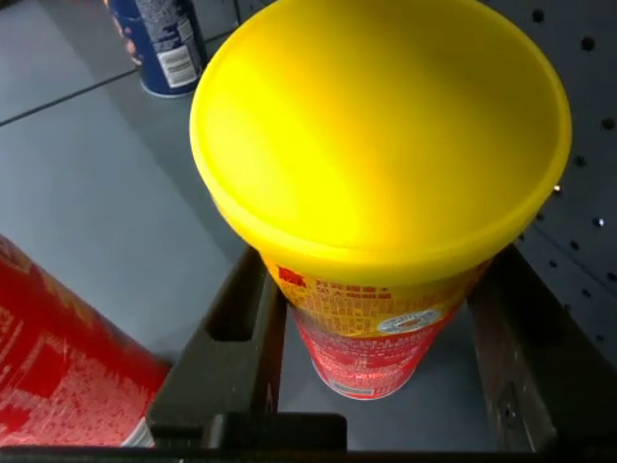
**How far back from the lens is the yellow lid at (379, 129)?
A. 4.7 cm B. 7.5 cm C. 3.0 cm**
B. 7.5 cm

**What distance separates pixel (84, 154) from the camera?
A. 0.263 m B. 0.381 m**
B. 0.381 m

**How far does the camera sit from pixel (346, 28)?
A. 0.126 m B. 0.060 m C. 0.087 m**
C. 0.087 m

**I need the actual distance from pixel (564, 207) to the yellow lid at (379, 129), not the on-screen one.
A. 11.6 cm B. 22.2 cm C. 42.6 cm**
B. 22.2 cm

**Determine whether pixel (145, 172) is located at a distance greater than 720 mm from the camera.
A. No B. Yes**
A. No

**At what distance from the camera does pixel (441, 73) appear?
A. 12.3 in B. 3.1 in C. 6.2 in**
B. 3.1 in

